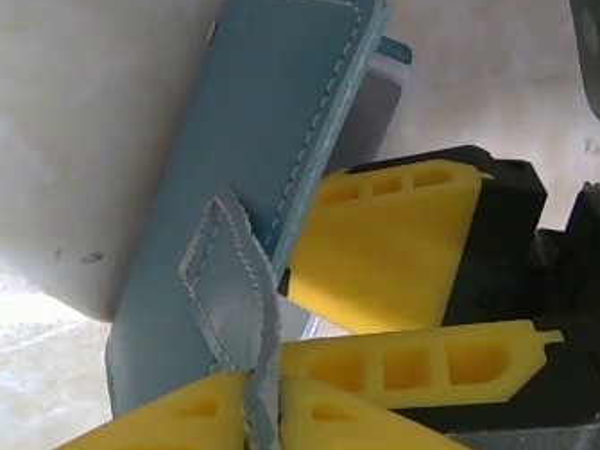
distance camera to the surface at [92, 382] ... 8.0 in
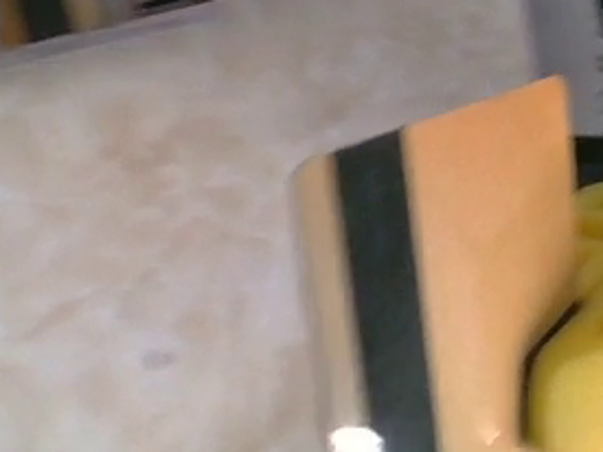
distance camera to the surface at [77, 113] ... 10.6 in
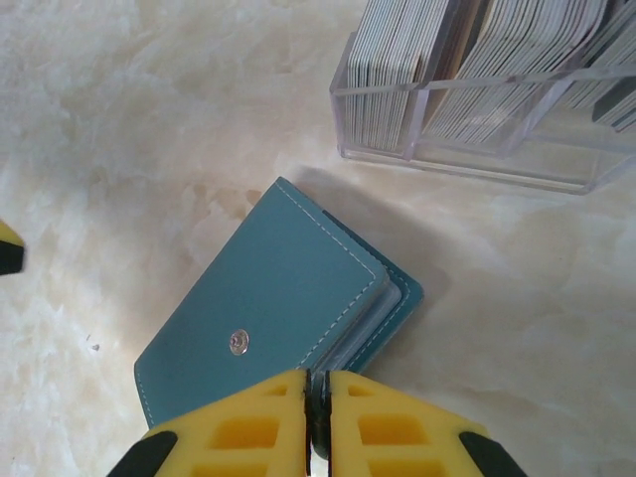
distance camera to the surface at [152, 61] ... 10.1 in
